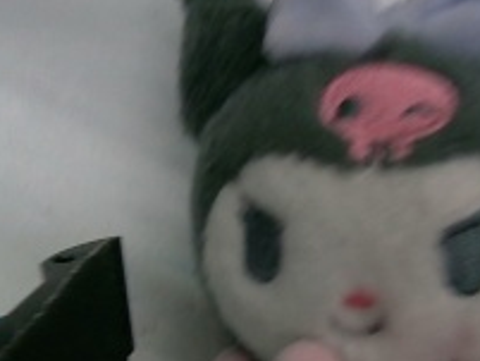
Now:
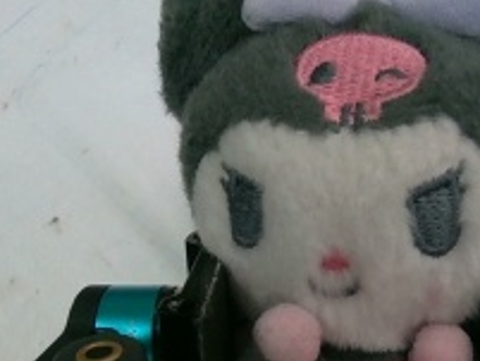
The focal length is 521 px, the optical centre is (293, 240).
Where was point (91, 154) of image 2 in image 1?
out of view
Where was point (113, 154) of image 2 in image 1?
out of view
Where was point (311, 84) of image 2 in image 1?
moved
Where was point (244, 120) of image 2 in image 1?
moved
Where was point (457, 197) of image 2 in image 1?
moved
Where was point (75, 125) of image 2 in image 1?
out of view
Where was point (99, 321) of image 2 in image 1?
on the gripper
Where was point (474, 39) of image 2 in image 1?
moved
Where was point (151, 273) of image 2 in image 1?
out of view
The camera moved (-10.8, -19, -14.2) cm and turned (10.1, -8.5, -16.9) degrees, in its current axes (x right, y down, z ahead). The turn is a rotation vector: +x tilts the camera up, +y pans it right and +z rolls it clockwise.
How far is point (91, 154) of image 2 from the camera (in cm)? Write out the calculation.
Match in image 1: out of view, so can't triangulate
Depth by eye ≈ 38.3 cm
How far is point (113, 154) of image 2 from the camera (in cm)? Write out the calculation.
Match in image 1: out of view, so can't triangulate
Depth by eye ≈ 38.2 cm
